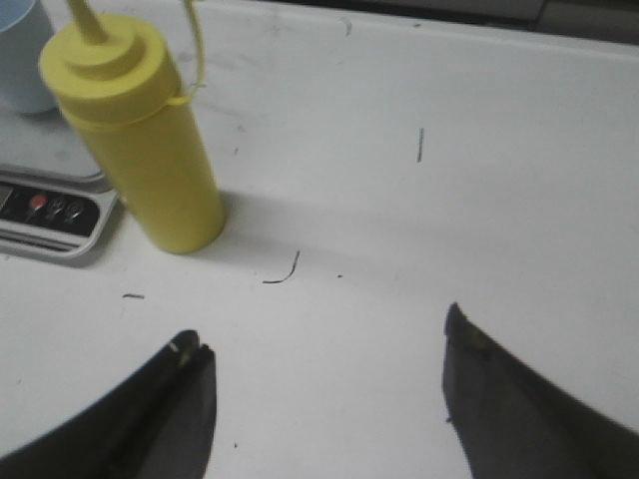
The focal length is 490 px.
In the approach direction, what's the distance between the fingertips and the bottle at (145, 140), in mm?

158 millimetres along the approach axis.

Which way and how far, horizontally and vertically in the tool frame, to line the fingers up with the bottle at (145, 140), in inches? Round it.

It's 4 inches to the left and 1 inch up in the gripper's frame.

